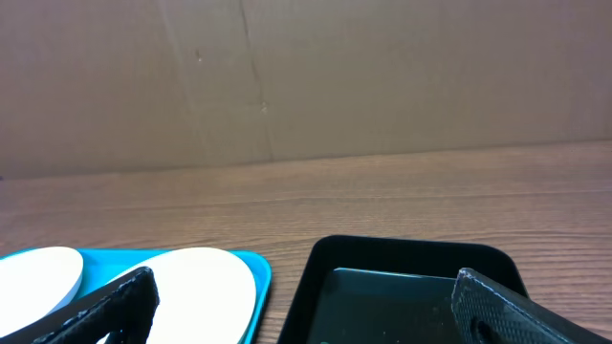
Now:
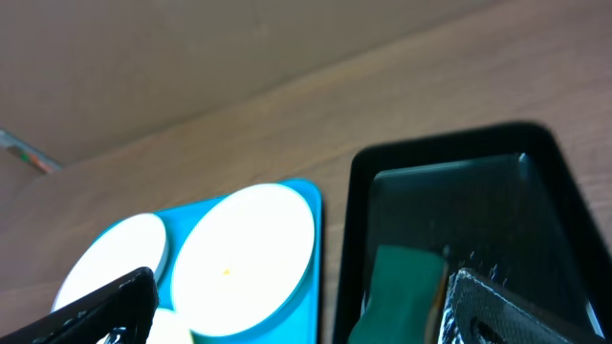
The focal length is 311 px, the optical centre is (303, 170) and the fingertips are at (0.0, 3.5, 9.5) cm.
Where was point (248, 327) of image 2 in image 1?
out of view
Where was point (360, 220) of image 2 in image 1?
[307, 311]
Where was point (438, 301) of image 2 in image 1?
out of view
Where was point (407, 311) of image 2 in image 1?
out of view
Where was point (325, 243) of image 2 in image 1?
[261, 328]
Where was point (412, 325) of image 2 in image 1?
out of view
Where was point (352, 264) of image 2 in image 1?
out of view
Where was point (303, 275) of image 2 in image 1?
out of view
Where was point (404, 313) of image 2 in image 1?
out of view
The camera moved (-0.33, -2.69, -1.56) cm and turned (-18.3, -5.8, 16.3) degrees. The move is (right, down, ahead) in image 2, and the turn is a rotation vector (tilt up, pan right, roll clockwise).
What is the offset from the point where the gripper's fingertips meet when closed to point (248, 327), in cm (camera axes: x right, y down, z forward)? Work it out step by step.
Match in image 1: out of view, so can't triangulate
Depth ≈ 30.3 cm
Right of the camera = (x − centre x) × depth / focal length = (248 − 303) × 30.3 / 311 = -5.4 cm
Down from the camera = (y − centre y) × depth / focal length = (327 − 170) × 30.3 / 311 = 15.3 cm
From the fingertips = (right, down, depth) − fingertips = (-5.4, 15.3, 30.3) − (0.0, 3.5, 9.5) = (-5.4, 11.8, 20.8) cm
Between the fingers? no
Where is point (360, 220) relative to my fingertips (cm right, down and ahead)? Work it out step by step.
Match in image 1: (307, 311)
Lens distortion: small
Without the rotation = (307, 311) rotated by (18.3, 5.8, -16.3) degrees = (360, 195)
Parallax in y = 195 − 220 = -25 px
Pixels from centre = 195 − 170 = 25 px
Depth = (focal length × move down − pixels from centre × move ahead) / parallax = (311 × (-2.69) − 25 × (-1.56)) / (-25) = (-836.59 − (-39)) / (-25) = -797.59 / (-25) = 31.9 cm
Right of the camera = (x − centre x) × depth / focal length = (360 − 303) × 31.9 / 311 = 5.8 cm
Down from the camera = (y − centre y) × depth / focal length = (220 − 170) × 31.9 / 311 = 5.1 cm
From the fingertips = (right, down, depth) − fingertips = (5.8, 5.1, 31.9) − (0.0, 3.5, 9.5) = (5.8, 1.6, 22.4) cm
Between the fingers? no
